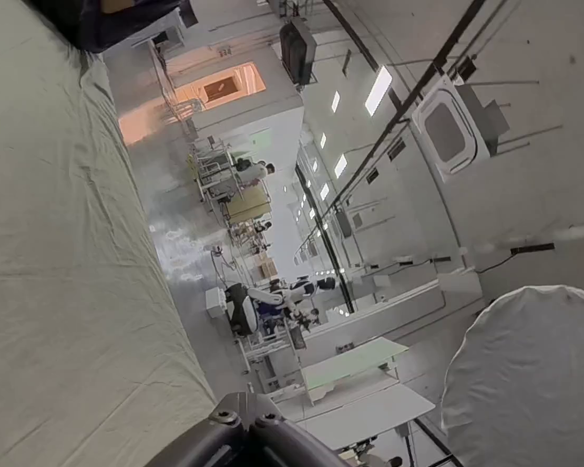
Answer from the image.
Between point (403,317) and point (347,258), the greater distance from the camera belongs to point (347,258).
Along the camera's viewing axis, point (72,89) is fifty-six centimetres out.
Point (264,101) has a depth from the camera of six hundred sixty-nine centimetres.
Point (238,101) is at a depth of six hundred sixty-three centimetres.
Point (234,58) sits six hundred sixty-seven centimetres from the camera.
